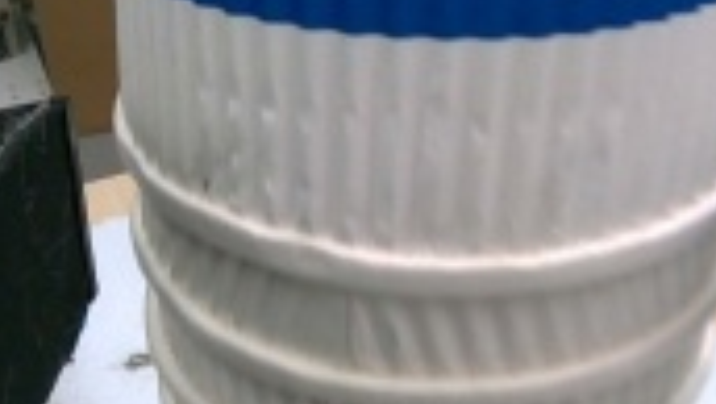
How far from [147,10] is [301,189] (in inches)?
0.92

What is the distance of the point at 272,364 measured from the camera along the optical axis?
93 millimetres

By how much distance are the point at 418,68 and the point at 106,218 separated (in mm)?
541

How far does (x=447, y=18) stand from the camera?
7.3 cm

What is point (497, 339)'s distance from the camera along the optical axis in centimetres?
8.8

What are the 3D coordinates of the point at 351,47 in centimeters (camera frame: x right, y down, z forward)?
(-0.1, -1.3, 7.6)

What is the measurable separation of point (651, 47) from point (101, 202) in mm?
567

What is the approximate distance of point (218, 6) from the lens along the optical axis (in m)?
0.079

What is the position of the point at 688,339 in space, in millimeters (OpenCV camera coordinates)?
(37, 15, 100)

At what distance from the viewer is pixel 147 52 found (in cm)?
9.0

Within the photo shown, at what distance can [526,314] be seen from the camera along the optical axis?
8.7cm

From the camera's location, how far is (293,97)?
0.261ft

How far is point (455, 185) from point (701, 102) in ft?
0.082

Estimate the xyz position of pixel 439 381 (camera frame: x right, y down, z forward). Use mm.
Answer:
(8, 18, 90)

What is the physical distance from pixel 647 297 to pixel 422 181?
29mm

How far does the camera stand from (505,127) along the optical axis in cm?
7.8

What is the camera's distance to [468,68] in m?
0.075

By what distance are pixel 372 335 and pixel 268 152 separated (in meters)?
0.021
